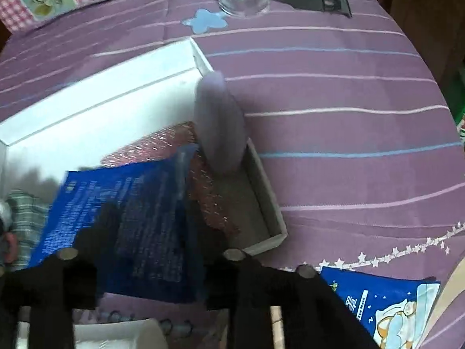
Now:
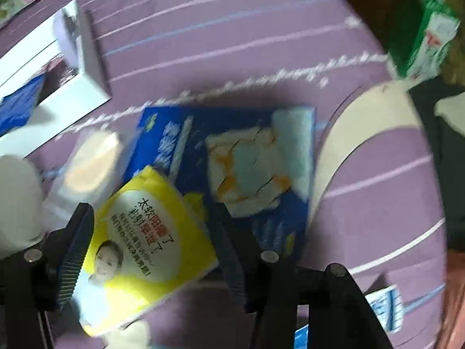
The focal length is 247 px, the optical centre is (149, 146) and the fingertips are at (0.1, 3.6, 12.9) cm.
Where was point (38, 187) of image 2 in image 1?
[166, 346]
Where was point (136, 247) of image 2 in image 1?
out of view
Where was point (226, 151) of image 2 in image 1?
[386, 324]
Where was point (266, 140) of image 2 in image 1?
[410, 311]
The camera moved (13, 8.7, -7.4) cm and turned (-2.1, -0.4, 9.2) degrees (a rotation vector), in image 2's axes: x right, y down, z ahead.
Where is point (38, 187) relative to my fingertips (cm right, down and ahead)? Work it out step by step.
Same point in image 1: (166, 346)
Lens distortion: too large to triangulate
Depth by eye ≈ 20.0 cm
Right of the camera ≈ -9.8 cm
Down from the camera ≈ 3.6 cm
From the fingertips = (right, down, depth) - fingertips = (-9.8, 3.6, 20.0) - (0.1, 3.6, 12.9) = (-9.9, 0.0, 7.1) cm
Between the fingers? no
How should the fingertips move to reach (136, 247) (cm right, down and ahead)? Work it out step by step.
Same point in image 1: out of view, so can't triangulate
Depth by eye ≈ 11.9 cm
Right of the camera ≈ -0.6 cm
Down from the camera ≈ 5.2 cm
From the fingertips = (right, down, depth) - fingertips = (-0.6, 5.2, 11.9) - (0.1, 3.6, 12.9) = (-0.7, 1.6, -1.0) cm
Between the fingers? maybe
